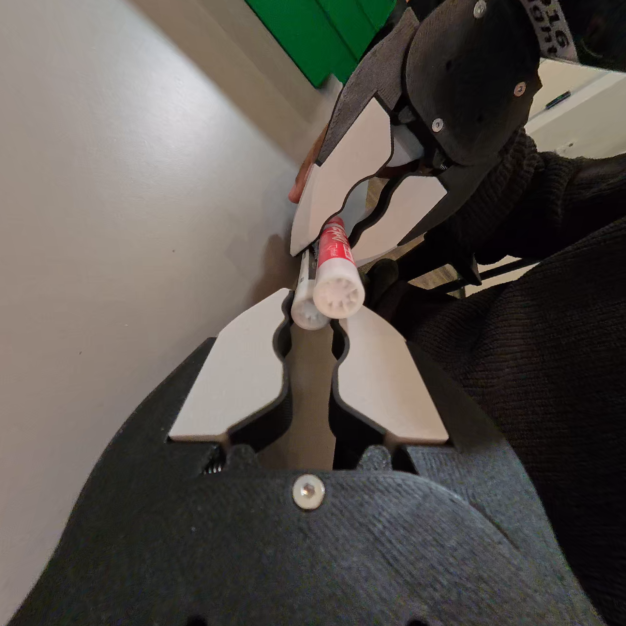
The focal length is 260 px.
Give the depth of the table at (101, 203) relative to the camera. 127 mm
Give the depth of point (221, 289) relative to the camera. 159 mm
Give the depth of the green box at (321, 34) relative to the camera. 257 mm
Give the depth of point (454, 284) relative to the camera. 436 mm
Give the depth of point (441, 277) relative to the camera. 1874 mm
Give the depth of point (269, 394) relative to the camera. 73 mm
